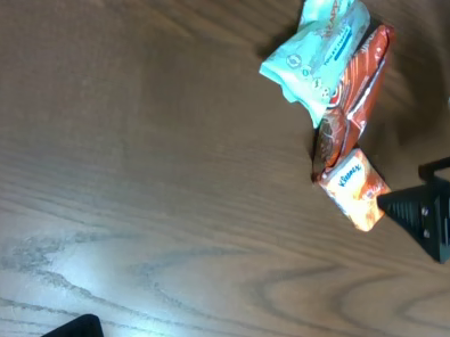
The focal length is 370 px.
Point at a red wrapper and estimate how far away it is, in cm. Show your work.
Position in the image: (352, 101)
Opposite edges: (317, 180), (388, 26)
Apparent span = sqrt((388 - 317)^2 + (180 - 26)^2) = 170 px
True span: about 16.2 cm
Depth = focal length * true span / apparent span = 370 * 16.2 / 170 = 35.3 cm
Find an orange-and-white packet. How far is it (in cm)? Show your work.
Position in the image: (352, 183)
Opposite edges: (340, 207), (379, 175)
Apparent span = sqrt((379 - 340)^2 + (207 - 175)^2) = 50 px
True span: about 5.2 cm
Depth = focal length * true span / apparent span = 370 * 5.2 / 50 = 38.5 cm
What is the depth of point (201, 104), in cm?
34.2
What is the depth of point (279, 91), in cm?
36.6
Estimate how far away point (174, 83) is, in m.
0.331
